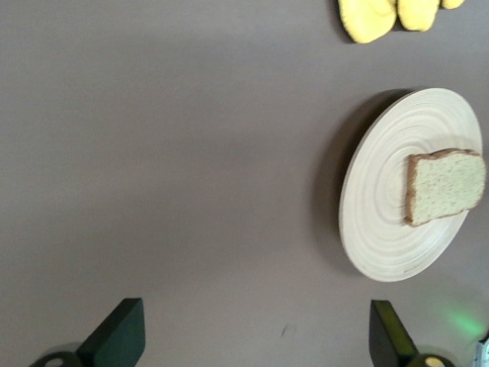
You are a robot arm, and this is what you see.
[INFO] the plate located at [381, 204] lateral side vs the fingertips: Right.
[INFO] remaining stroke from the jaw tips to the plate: 0.417 metres.
